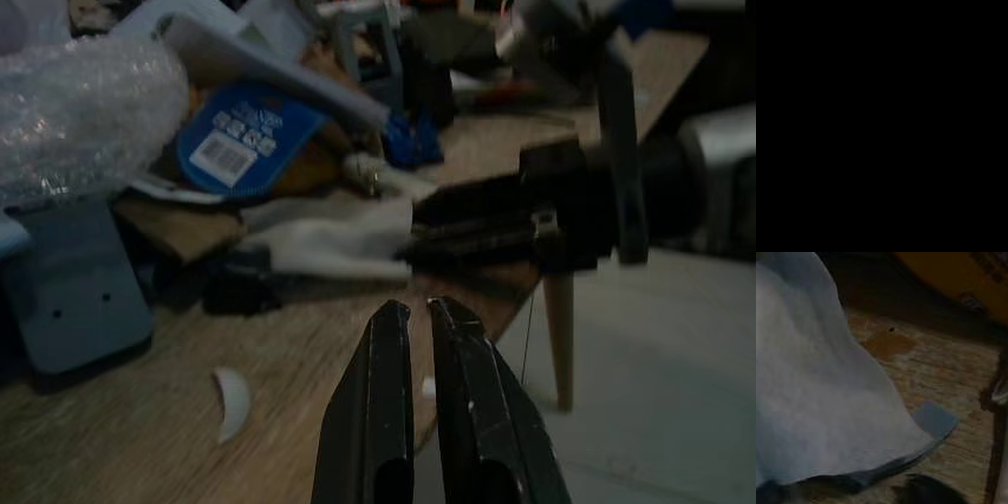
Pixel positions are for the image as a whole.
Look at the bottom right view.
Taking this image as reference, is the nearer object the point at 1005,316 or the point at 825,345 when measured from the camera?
the point at 825,345

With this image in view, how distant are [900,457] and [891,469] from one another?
0.052ft

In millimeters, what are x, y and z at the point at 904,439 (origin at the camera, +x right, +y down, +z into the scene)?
(5, 15, 122)

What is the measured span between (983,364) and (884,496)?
0.07 m

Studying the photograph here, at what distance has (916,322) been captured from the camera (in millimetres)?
186

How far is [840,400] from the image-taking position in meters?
0.12

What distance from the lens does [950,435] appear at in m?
0.15

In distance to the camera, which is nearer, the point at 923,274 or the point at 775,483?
the point at 775,483

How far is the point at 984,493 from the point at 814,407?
57 mm

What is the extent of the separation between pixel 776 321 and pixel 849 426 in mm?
34

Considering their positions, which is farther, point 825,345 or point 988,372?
point 988,372

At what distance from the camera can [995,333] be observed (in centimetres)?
18.6

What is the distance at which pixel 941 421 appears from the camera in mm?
152

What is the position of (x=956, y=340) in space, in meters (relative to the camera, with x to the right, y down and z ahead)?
(0.026, -0.013, 0.181)

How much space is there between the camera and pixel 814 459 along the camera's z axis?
10.7cm

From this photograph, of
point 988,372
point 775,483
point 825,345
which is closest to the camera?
point 775,483

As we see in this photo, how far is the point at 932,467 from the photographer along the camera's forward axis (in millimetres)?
142

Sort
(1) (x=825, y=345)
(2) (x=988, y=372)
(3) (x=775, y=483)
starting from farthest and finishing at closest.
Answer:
1. (2) (x=988, y=372)
2. (1) (x=825, y=345)
3. (3) (x=775, y=483)

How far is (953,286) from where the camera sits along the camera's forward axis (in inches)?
7.18

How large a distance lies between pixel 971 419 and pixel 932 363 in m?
0.03

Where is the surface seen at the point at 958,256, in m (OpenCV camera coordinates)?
(0.026, -0.041, 0.176)

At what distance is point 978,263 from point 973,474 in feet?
0.25

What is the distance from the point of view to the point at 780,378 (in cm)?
11.5
